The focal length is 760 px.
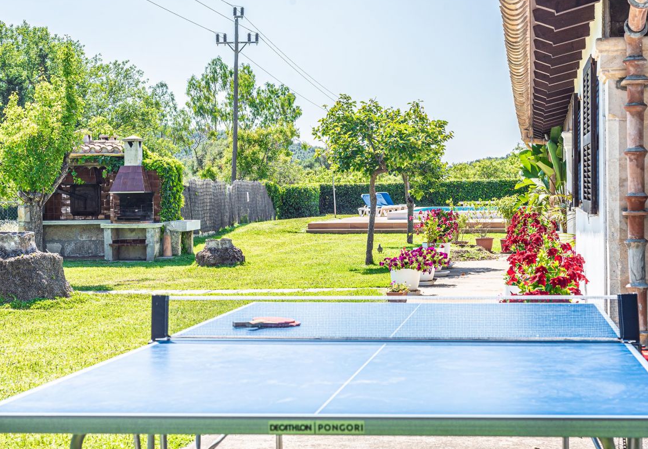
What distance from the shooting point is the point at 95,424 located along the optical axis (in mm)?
2445

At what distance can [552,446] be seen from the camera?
5.09m

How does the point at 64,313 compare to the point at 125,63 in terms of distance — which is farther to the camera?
the point at 125,63

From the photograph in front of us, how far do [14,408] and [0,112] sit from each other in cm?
4410

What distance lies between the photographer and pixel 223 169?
59367 mm

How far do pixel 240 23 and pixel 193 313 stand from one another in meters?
30.2

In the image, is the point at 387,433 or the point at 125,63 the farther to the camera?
the point at 125,63

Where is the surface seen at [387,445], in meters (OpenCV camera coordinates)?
(0.43, 1.51, 5.19)

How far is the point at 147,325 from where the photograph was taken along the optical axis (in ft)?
33.6

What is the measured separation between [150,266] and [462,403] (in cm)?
1709

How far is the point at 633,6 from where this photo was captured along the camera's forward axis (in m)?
5.33

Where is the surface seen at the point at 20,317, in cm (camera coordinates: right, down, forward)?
(-443, 136, 1109)

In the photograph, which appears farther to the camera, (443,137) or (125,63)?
(125,63)

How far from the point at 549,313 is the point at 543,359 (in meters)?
1.55

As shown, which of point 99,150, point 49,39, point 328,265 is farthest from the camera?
point 49,39

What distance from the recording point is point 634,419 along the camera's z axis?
2.30m

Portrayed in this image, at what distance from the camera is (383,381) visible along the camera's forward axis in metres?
3.05

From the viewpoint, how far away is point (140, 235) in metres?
21.3

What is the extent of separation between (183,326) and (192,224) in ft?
40.9

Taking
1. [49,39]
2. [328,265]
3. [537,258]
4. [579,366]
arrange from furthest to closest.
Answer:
[49,39]
[328,265]
[537,258]
[579,366]

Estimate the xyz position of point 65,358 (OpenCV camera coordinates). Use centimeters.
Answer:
(-277, 143, 813)

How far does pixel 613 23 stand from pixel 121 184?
1641 cm

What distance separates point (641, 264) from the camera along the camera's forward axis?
5794 millimetres
